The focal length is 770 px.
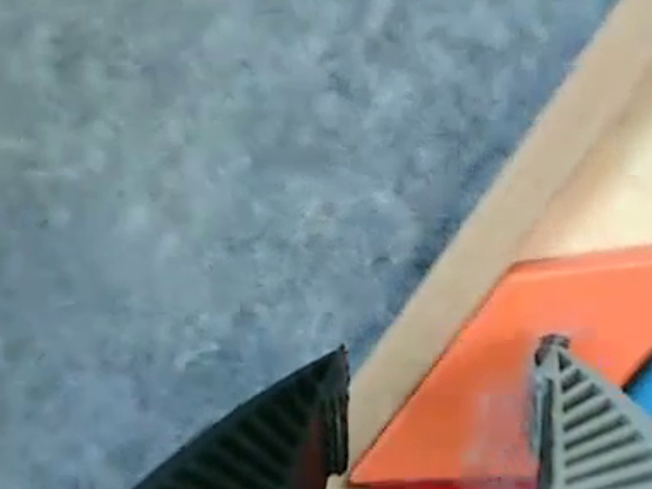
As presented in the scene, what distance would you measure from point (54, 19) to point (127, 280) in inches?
1.93

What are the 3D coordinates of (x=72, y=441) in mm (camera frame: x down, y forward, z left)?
(40, 159, 51)

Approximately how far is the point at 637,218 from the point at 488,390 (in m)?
0.037

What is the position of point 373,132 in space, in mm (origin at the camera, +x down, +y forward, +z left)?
(-19, 133, -8)

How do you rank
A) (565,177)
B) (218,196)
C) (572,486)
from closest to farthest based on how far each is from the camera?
1. (572,486)
2. (565,177)
3. (218,196)

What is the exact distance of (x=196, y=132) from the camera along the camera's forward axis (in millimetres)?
141

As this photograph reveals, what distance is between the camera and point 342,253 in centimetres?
13.8

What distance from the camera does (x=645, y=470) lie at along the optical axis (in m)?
0.092

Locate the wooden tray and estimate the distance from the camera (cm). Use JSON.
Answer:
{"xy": [565, 138], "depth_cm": 11.7}

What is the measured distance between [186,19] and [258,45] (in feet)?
0.045

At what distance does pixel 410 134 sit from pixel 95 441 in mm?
88

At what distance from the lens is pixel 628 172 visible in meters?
0.121

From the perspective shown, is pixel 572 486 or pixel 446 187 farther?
pixel 446 187

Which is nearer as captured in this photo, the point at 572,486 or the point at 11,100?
the point at 572,486

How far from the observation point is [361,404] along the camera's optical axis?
0.443 ft

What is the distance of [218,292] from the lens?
0.145 meters

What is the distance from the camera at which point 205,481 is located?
0.098 m

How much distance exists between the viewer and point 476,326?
125mm
